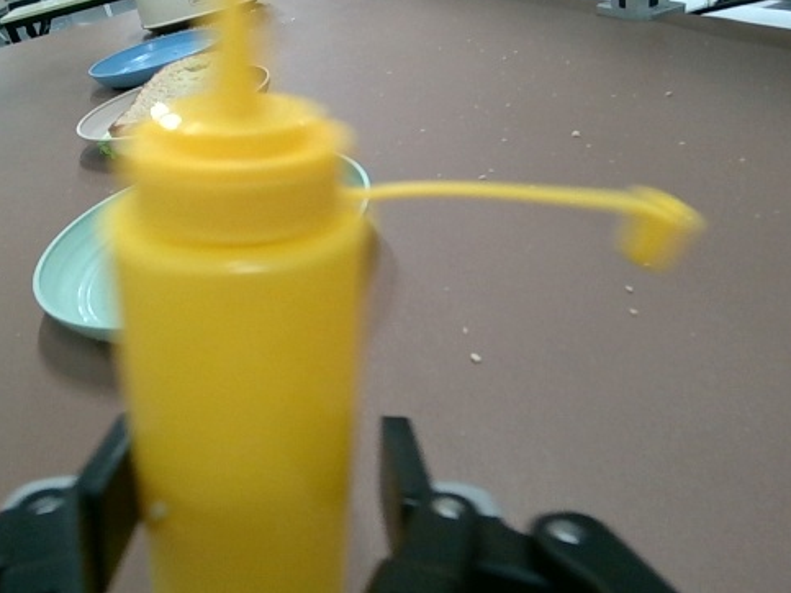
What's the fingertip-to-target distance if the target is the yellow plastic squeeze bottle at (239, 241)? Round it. The fingertips are 8 cm from the yellow plastic squeeze bottle at (239, 241).
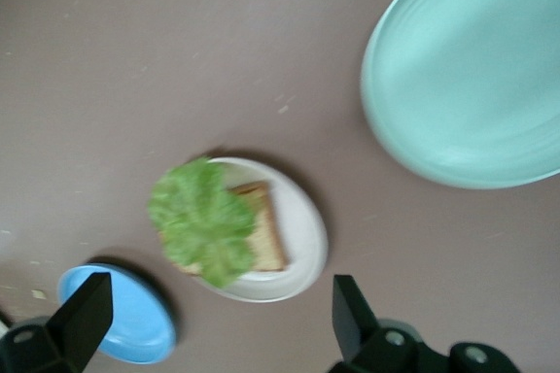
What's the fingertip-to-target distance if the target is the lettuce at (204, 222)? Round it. The fingertips are 27 cm from the lettuce at (204, 222).
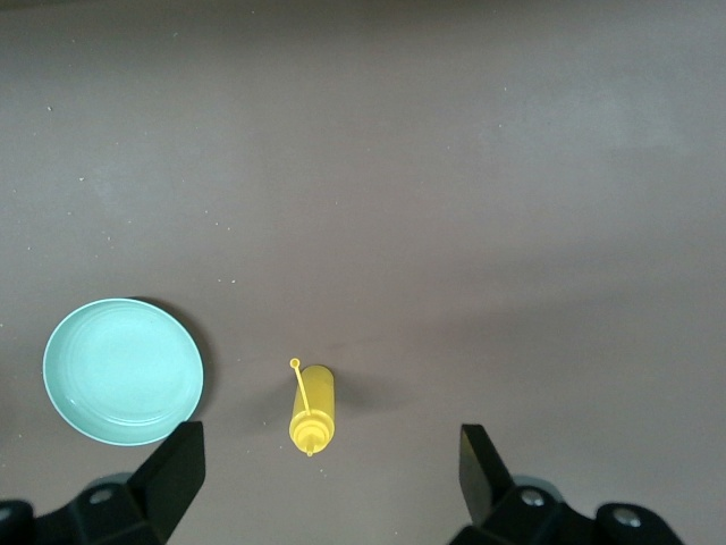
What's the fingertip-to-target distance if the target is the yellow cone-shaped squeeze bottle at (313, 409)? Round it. The fingertips are 32 cm from the yellow cone-shaped squeeze bottle at (313, 409).
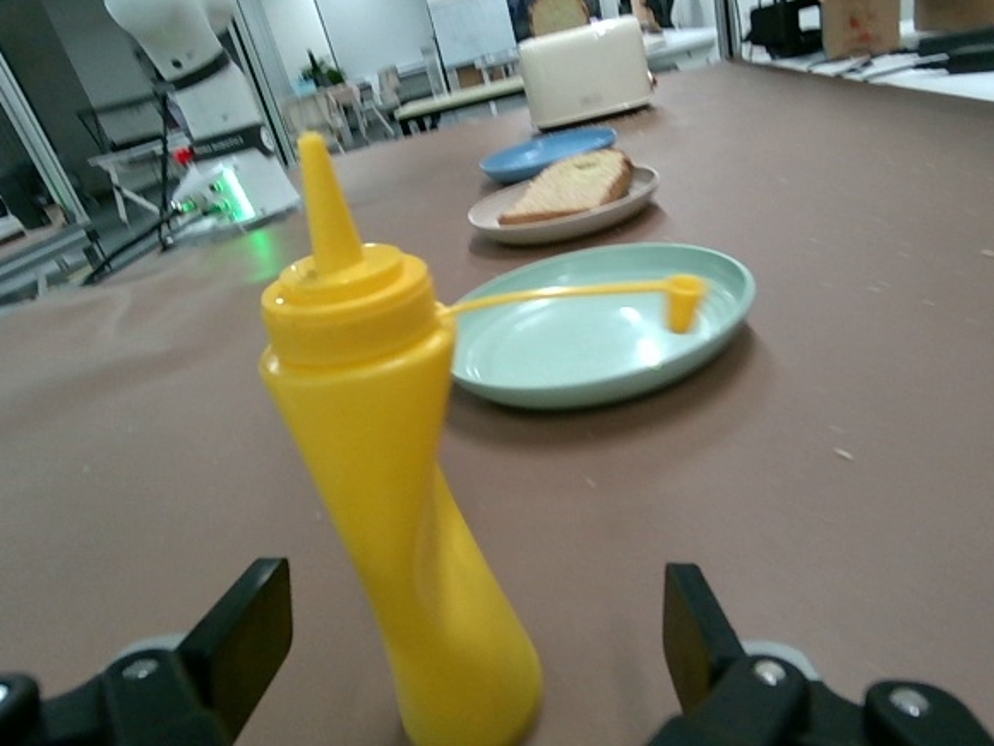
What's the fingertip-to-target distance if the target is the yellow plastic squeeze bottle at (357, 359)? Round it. The fingertips are 7 cm from the yellow plastic squeeze bottle at (357, 359).
